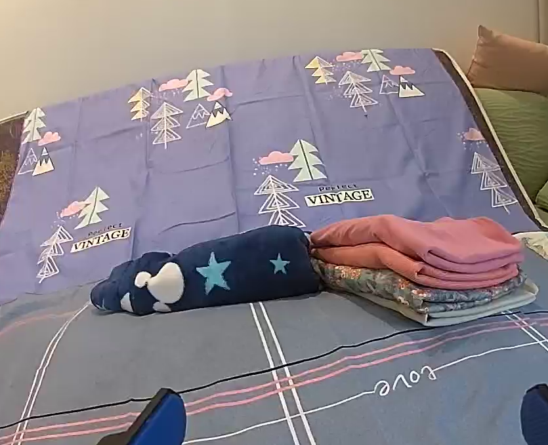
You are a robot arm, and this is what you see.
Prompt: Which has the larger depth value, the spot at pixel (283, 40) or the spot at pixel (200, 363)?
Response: The spot at pixel (283, 40)

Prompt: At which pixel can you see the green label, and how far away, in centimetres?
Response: Not found

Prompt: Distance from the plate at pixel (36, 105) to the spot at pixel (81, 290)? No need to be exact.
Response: Not visible

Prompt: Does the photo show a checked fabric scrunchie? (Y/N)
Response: N

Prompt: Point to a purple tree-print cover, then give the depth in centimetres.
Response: (231, 158), 107 centimeters

